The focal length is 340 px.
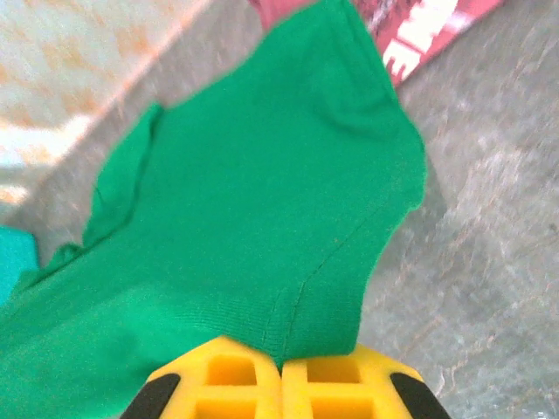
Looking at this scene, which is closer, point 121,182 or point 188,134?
point 188,134

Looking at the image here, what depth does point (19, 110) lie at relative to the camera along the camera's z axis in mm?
510

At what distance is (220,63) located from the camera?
0.46 metres

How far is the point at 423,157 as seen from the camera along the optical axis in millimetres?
307

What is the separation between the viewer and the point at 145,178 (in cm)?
46.7

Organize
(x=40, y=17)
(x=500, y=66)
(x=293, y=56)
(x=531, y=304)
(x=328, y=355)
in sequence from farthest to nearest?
(x=40, y=17) > (x=293, y=56) > (x=500, y=66) > (x=531, y=304) > (x=328, y=355)

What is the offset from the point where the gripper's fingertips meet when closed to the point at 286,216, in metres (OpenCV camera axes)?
(0.002, -0.026, 0.228)

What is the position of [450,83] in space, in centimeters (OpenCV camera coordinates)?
(16.0, -11.8, 32.4)

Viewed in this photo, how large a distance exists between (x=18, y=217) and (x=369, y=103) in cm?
71.5

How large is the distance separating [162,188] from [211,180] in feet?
0.28

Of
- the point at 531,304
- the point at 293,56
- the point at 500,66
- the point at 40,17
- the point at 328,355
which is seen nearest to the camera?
the point at 328,355

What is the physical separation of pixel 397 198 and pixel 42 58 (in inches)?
19.59

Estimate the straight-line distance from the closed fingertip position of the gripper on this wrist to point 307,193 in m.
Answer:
0.23

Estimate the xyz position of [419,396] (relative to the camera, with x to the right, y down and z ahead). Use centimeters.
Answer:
(2.3, 3.2, 5.6)

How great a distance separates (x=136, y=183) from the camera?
46.9 cm

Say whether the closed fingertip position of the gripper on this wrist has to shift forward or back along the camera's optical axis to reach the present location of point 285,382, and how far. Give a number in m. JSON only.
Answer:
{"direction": "back", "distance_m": 0.032}

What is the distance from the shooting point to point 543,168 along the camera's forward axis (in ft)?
0.94

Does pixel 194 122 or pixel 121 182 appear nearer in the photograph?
pixel 194 122

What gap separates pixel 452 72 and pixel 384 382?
1.116ft

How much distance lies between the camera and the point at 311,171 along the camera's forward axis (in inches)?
13.15

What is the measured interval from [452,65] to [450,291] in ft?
0.70

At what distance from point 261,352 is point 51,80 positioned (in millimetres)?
578

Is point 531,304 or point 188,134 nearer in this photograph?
point 531,304

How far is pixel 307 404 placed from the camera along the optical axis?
0.182ft

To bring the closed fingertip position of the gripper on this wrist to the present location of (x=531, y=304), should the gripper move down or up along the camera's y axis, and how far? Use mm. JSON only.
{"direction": "down", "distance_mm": 46}

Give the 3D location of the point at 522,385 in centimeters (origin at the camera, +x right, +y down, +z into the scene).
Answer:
(19.9, 14.9, 28.2)

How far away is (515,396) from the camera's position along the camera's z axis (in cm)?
28.3
